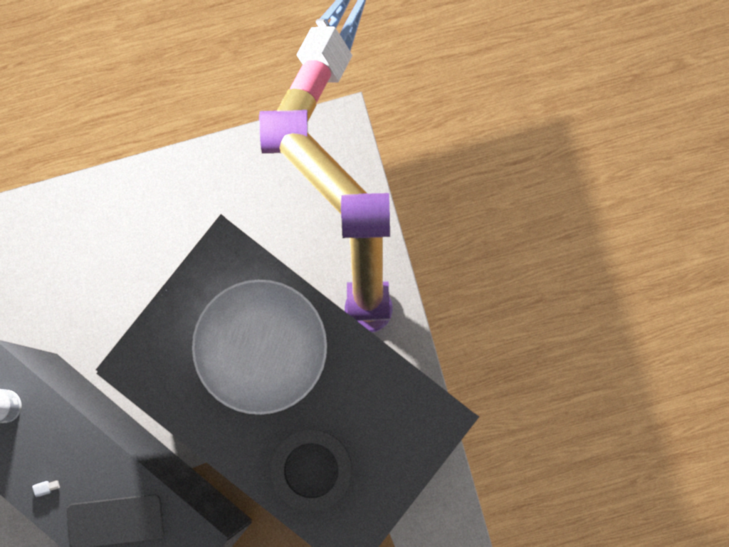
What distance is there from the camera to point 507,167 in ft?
12.198

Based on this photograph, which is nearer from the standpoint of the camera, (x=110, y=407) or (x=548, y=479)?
(x=110, y=407)

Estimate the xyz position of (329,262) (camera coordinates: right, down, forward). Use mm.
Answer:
(-66, -21, 2913)

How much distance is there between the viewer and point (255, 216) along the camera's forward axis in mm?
2923

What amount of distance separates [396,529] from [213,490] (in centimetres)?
35.1

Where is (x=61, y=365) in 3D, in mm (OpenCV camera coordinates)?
(-551, 166, 2784)

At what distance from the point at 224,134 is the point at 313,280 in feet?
1.082

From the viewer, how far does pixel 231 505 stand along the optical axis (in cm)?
282.1

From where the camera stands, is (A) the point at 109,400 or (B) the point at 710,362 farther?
(B) the point at 710,362

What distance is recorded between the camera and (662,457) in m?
3.645

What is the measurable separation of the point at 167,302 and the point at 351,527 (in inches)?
16.29

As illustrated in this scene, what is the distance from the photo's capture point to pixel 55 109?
12.267 feet

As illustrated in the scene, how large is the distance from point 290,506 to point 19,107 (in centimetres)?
188.7

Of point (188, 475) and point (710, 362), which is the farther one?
point (710, 362)

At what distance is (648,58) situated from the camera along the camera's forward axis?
374.3cm

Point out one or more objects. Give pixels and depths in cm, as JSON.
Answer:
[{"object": "plug", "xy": [45, 488], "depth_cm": 237.6}]

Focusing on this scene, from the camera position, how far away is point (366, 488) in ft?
7.109

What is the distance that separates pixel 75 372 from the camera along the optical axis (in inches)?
111.94
